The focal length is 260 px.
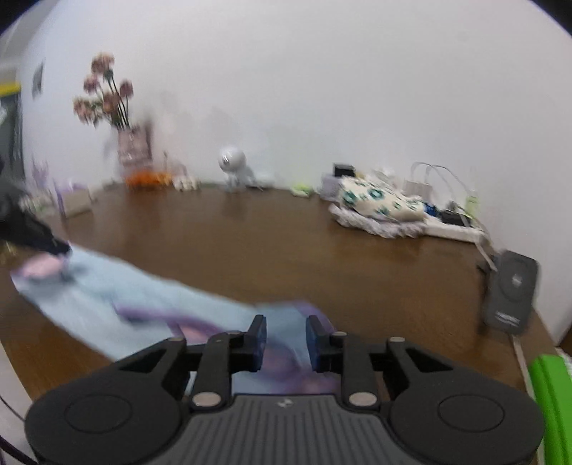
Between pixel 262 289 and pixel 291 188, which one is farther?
pixel 291 188

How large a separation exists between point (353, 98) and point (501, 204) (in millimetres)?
528

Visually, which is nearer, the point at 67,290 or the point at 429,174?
the point at 67,290

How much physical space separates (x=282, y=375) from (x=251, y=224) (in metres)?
0.336

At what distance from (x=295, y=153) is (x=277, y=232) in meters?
0.408

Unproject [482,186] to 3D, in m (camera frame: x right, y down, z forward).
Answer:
(0.565, -0.202, 0.580)

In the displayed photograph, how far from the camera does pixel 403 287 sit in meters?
0.324

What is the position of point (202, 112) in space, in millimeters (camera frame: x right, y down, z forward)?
(-269, -484, 771)

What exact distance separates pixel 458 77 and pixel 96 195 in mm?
1170

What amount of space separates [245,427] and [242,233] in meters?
0.409

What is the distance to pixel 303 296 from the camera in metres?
0.307

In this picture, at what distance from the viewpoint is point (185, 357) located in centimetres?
8.2

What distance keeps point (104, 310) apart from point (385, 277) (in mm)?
361

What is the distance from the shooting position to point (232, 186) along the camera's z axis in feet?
2.492

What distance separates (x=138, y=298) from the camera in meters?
0.280

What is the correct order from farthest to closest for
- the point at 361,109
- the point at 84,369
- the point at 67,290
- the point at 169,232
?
the point at 361,109 > the point at 169,232 > the point at 67,290 > the point at 84,369

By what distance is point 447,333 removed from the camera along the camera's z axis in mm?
244

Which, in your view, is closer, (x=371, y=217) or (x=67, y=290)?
(x=67, y=290)

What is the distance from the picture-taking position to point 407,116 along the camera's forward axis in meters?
0.598

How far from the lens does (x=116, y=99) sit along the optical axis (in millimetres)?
697

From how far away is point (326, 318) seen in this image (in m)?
0.273

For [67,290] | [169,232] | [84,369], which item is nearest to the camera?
[84,369]

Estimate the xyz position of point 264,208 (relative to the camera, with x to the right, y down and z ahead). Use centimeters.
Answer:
(-3.9, -10.5, 56.4)
